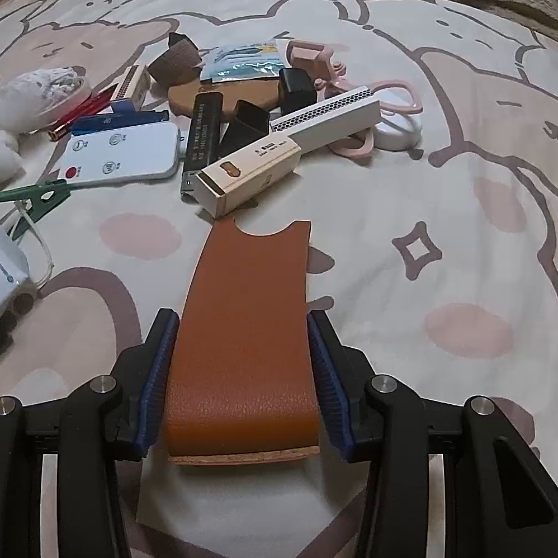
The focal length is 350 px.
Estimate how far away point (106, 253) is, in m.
0.169
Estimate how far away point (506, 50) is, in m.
0.324
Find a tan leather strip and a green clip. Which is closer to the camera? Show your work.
Tan leather strip: at (240, 379), depth ≈ 9.1 cm
Green clip: at (42, 198), depth ≈ 19.1 cm
Comparison: 9.1 < 19.1
Answer: tan leather strip
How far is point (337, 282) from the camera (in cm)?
15.0
